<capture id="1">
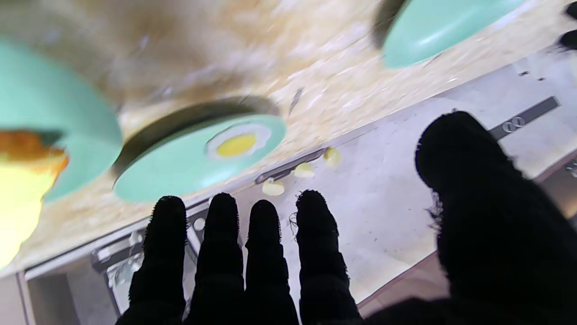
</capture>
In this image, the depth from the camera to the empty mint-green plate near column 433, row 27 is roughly 21.7 cm.
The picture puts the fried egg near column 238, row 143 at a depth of 26.6 cm.
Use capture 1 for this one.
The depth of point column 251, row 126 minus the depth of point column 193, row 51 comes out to 10.3 cm.
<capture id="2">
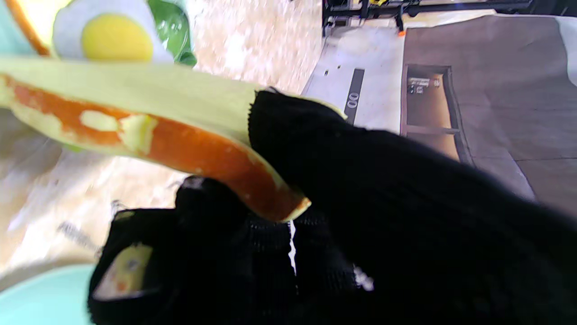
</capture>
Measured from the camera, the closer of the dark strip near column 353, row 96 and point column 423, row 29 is the dark strip near column 353, row 96.
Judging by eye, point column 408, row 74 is 78.2 cm from the camera.
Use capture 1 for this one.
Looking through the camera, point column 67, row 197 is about 22.1 cm away.
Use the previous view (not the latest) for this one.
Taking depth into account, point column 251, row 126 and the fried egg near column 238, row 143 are 3.6 cm apart.
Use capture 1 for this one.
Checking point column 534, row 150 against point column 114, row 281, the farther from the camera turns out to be point column 534, row 150.
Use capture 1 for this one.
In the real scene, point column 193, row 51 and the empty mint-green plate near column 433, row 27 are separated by 21.1 cm, point to point.
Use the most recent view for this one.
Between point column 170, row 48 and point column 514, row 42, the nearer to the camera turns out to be point column 170, row 48.
